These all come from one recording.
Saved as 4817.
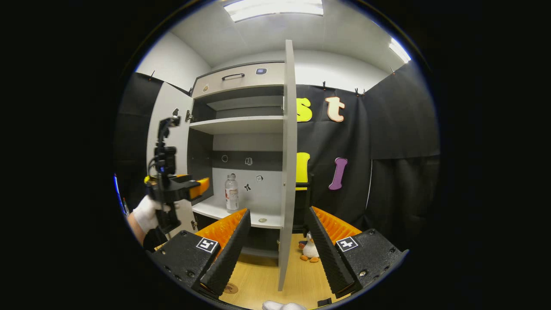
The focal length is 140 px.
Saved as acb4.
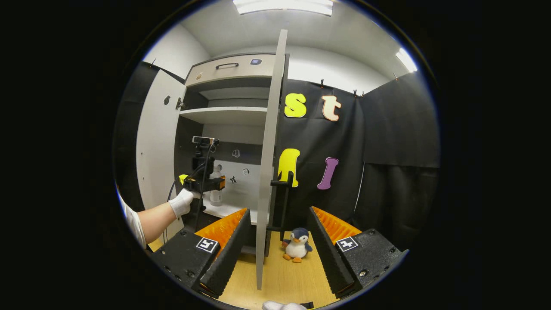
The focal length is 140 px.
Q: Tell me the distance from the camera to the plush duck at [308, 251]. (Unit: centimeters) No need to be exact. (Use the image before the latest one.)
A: 55
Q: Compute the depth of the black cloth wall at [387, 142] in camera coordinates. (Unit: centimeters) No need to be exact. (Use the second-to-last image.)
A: 86
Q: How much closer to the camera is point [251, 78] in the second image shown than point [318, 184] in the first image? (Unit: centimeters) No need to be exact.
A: 58
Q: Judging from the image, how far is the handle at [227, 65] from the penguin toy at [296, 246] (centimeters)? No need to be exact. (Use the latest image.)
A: 102
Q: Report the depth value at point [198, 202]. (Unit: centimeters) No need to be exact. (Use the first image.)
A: 66
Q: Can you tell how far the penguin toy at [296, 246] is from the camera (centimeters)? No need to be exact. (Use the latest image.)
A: 56
